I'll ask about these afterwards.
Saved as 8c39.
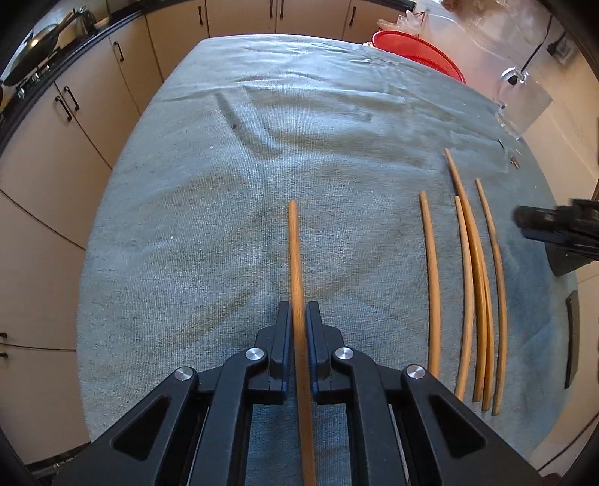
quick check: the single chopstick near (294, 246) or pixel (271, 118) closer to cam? the single chopstick near (294, 246)
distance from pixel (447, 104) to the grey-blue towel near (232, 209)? around 349 millimetres
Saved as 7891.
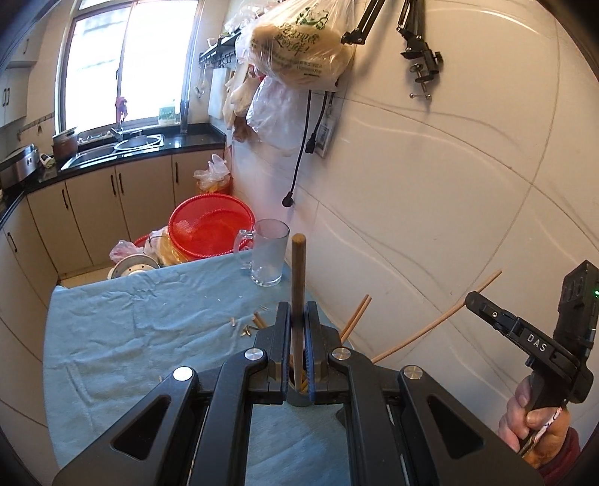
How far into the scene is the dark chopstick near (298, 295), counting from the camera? around 110 millimetres
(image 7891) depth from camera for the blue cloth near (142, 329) around 387 millimetres
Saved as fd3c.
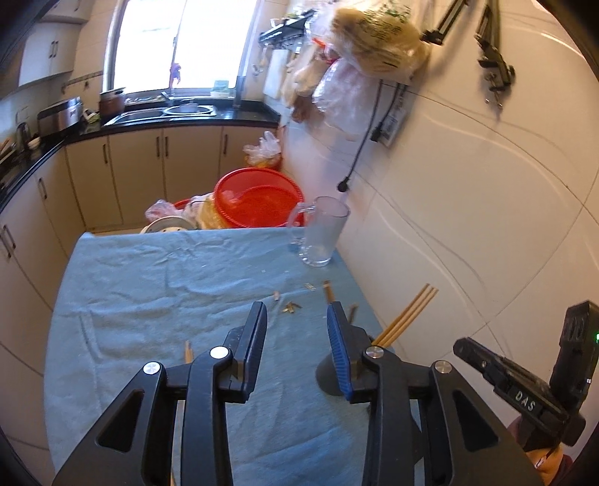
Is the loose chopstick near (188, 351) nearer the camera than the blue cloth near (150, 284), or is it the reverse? the loose chopstick
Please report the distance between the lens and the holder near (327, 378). around 339 millimetres
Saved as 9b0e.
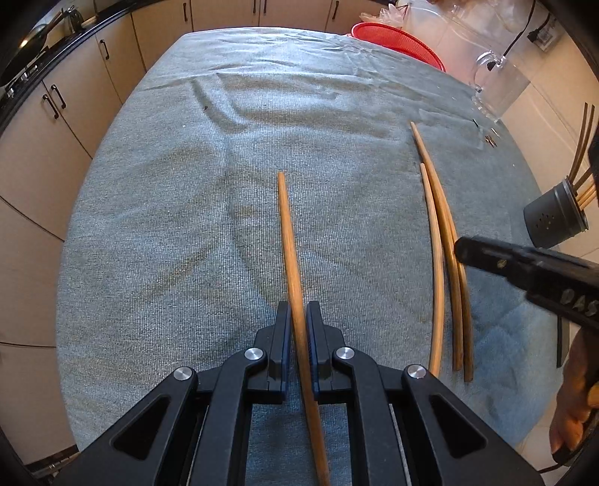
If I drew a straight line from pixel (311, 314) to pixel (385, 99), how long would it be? around 259 millimetres
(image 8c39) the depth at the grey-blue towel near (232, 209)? around 146 millimetres
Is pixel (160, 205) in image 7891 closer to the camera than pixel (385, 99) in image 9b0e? no
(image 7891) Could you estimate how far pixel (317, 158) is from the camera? around 611 millimetres
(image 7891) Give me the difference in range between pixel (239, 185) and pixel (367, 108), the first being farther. around 770 millimetres
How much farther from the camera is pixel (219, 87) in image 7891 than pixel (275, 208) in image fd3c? 218 millimetres
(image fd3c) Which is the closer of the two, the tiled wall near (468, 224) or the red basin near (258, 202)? the tiled wall
